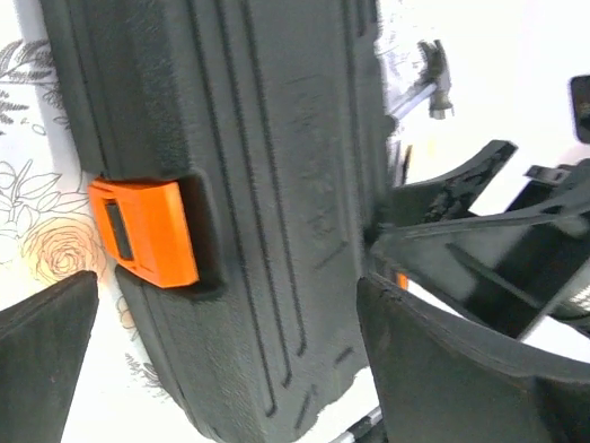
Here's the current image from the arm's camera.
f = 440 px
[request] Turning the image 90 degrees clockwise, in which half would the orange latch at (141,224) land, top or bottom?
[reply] Top.
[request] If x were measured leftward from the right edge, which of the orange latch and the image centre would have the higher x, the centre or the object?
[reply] The object.
